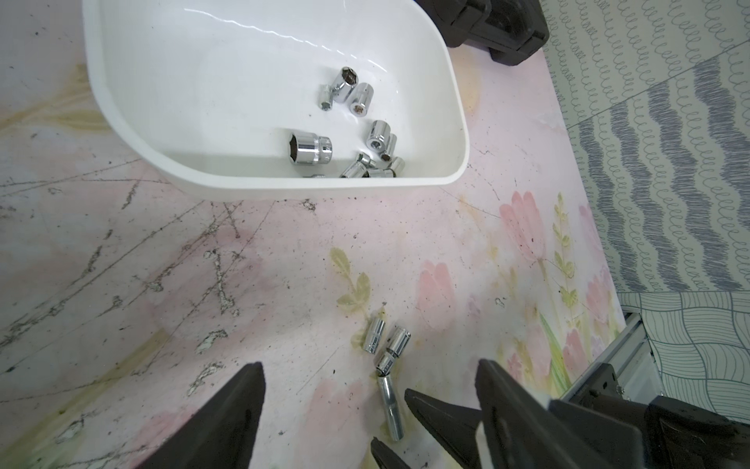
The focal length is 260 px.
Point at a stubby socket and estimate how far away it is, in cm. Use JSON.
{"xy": [311, 149], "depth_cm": 20.9}
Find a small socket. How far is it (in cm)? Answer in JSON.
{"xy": [379, 135], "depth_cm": 24.9}
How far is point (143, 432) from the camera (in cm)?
14.3
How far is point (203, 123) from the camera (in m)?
0.190
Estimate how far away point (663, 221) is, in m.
0.502
